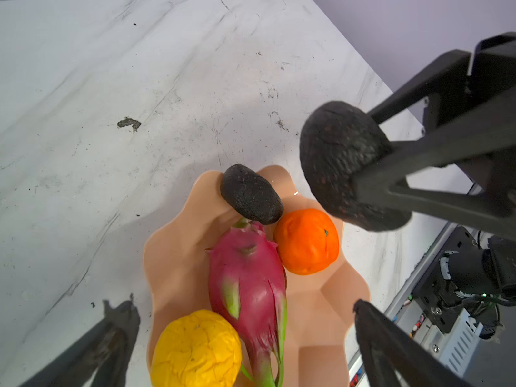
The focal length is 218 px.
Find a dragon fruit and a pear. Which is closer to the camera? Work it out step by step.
Dragon fruit: at (245, 278), depth ≈ 20.5 cm
Pear: at (196, 348), depth ≈ 15.8 cm
Compare the depths: 15.8 < 20.5
Closer to the camera: pear
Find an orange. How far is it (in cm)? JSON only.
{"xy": [307, 241], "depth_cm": 23.2}
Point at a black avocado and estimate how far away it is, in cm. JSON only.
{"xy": [339, 160], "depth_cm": 11.7}
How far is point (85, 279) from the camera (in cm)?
24.5
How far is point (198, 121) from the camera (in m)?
0.36
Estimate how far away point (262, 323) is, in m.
0.20
